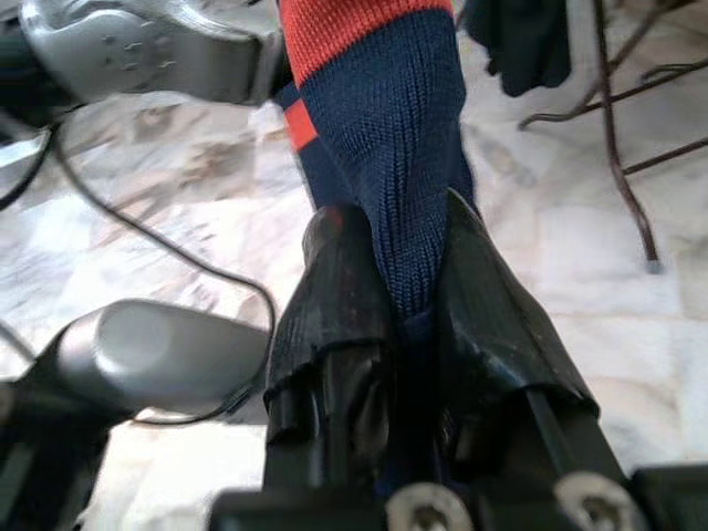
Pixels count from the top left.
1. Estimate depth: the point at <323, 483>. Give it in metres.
Estimated at 0.069 m.
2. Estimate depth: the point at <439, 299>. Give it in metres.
Estimated at 0.061 m.
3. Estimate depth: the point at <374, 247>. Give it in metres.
Estimated at 0.066 m.
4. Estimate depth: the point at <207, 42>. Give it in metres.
Estimated at 0.240 m.
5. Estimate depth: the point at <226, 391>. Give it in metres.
Estimated at 0.345 m.
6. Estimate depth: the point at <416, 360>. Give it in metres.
Estimated at 0.064 m.
